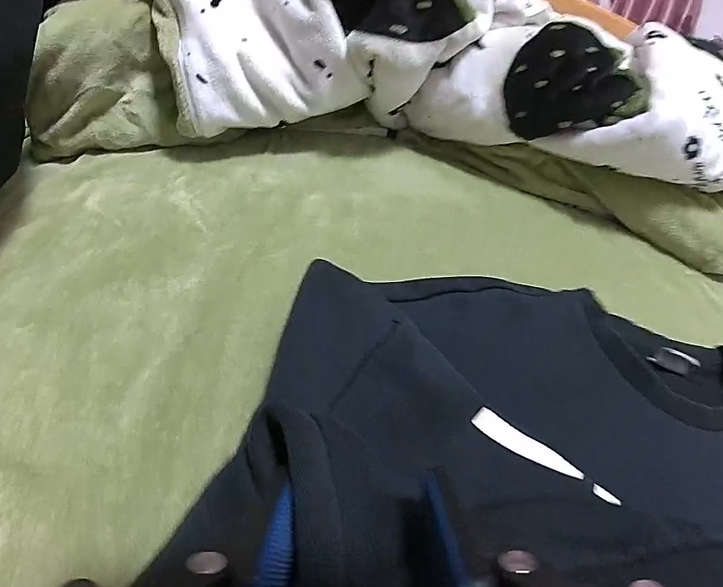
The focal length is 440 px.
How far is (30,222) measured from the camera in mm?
267

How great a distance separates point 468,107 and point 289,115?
16.4 cm

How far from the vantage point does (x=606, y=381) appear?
228 mm

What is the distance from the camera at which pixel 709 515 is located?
16.7 cm

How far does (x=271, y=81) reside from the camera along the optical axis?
13.32 inches

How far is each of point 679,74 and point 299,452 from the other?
1.546 ft

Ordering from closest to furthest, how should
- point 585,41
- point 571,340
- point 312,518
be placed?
point 312,518, point 571,340, point 585,41

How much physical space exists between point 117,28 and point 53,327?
0.913 ft

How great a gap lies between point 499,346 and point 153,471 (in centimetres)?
18.1

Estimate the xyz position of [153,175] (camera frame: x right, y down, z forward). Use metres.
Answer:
(-0.173, -0.105, 0.336)

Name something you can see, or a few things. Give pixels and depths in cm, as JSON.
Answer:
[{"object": "green bedspread", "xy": [31, 328], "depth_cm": 19.8}]

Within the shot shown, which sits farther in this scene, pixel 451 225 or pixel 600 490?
pixel 451 225

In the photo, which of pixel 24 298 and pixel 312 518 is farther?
pixel 24 298

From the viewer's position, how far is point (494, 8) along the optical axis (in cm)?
36.5

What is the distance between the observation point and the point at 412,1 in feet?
1.021

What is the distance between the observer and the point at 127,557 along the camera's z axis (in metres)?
0.126

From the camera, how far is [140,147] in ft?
1.212

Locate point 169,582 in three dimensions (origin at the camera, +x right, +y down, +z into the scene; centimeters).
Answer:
(-3.7, 5.2, 6.4)
